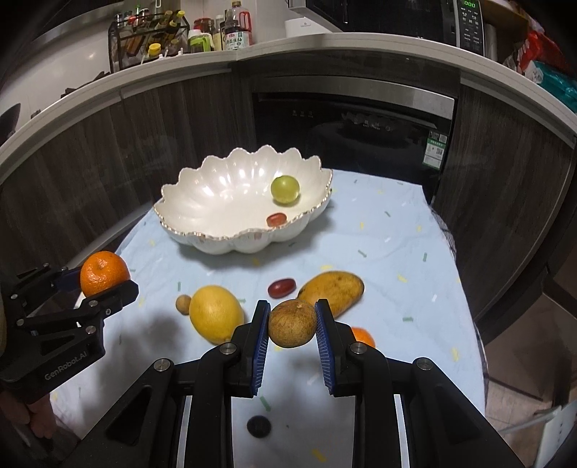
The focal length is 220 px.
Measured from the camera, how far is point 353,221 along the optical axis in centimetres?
34.3

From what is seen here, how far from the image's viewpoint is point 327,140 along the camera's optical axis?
0.55 meters

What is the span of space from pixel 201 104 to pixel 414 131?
57.6 centimetres

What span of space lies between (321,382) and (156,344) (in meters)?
0.18

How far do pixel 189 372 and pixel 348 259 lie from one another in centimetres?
24.9

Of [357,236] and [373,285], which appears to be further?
[357,236]

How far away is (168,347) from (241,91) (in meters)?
0.74

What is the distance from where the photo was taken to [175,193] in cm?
34.6

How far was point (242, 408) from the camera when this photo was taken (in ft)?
0.51

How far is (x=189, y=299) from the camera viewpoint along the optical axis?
23.2 cm

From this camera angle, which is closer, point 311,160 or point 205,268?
point 205,268

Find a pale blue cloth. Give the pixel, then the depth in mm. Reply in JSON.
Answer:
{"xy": [397, 252], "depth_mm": 286}

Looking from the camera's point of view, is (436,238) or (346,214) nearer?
(436,238)

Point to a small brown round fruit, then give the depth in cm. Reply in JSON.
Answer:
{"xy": [293, 323], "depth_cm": 9.8}

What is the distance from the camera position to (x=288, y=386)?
0.17 metres

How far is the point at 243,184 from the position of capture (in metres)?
0.42

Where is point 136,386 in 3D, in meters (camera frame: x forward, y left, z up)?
(0.048, 0.050, -0.045)

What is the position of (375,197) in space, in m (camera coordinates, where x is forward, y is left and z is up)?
(0.389, -0.157, 0.094)

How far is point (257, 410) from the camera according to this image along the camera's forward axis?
15.6 centimetres
